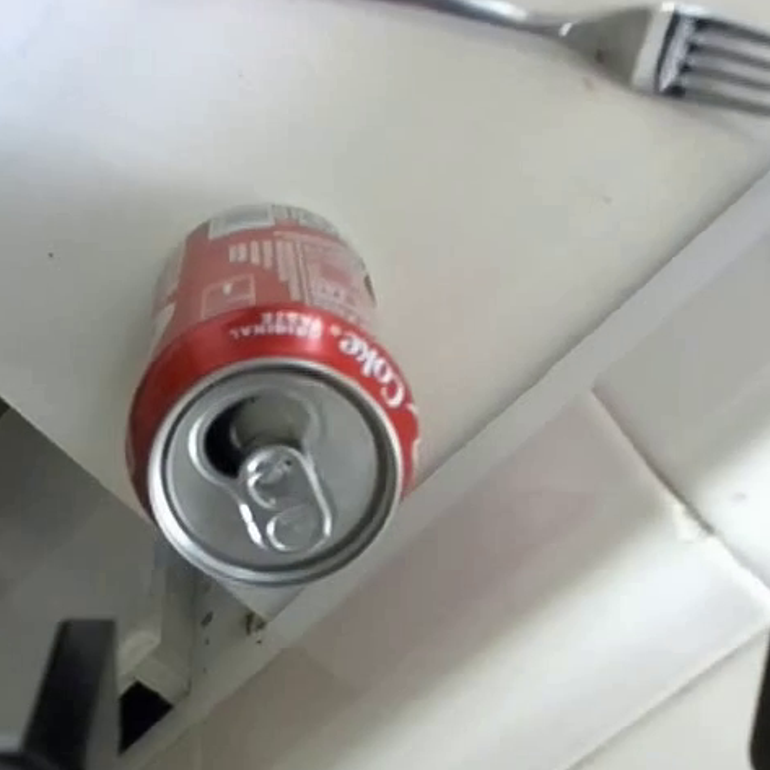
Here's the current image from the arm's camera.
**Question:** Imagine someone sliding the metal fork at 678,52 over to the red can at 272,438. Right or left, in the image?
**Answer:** Left.

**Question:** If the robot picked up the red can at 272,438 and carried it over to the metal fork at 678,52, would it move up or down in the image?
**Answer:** Up.

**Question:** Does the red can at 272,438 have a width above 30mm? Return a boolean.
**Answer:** True

